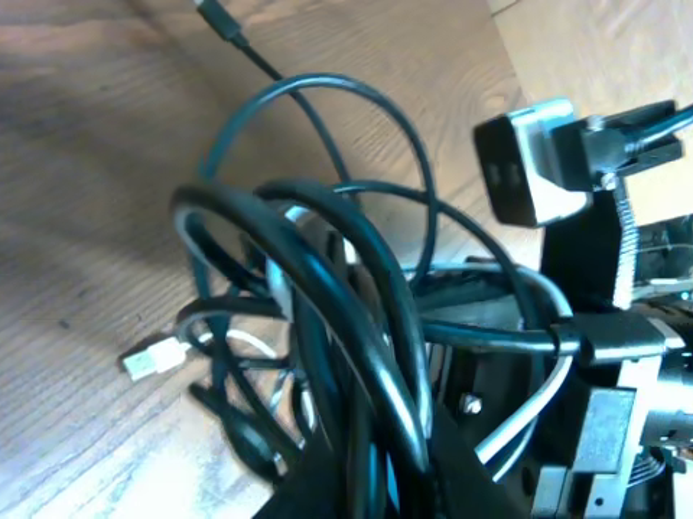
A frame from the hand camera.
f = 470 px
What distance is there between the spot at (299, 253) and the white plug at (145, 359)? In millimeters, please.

about 208 mm

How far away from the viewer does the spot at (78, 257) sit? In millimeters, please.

about 239 mm

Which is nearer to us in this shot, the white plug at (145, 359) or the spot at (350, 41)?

the white plug at (145, 359)

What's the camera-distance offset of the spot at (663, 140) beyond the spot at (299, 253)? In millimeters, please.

about 66 mm

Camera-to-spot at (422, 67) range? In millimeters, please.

about 515 mm

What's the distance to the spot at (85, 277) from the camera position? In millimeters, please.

about 239 mm

